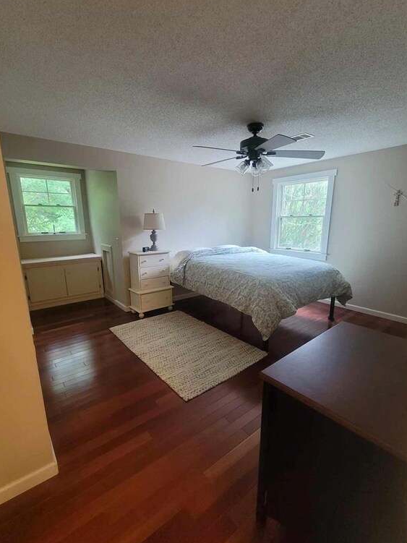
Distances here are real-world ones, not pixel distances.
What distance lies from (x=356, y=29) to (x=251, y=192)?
4.01 m

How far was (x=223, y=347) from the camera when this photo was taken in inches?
110

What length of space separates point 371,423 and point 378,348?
54cm

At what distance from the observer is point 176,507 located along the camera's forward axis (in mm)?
1248

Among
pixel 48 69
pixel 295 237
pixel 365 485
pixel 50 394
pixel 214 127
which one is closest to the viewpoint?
pixel 365 485

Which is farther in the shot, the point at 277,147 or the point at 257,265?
the point at 257,265

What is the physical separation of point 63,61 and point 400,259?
165 inches

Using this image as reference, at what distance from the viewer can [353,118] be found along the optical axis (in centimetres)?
246

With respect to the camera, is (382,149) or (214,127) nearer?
(214,127)

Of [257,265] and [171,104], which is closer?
[171,104]

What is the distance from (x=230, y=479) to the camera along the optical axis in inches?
54.5

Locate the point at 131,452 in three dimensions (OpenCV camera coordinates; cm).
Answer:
(-45, 116, 155)

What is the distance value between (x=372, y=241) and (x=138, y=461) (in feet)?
13.0

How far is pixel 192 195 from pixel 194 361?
2972 millimetres

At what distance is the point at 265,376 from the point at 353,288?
3.67 metres

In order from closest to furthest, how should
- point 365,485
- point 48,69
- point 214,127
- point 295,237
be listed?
point 365,485 → point 48,69 → point 214,127 → point 295,237

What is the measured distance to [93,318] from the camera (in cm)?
368

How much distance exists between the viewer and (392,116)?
2.38 meters

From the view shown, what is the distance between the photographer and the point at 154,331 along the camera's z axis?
320cm

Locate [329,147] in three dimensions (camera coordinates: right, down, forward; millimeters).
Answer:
(1713, -1686, 3425)

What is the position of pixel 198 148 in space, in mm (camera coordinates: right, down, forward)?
(-69, -1682, 3471)

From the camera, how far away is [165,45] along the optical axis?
4.74 feet

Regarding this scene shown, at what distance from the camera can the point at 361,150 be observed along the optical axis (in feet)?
11.7
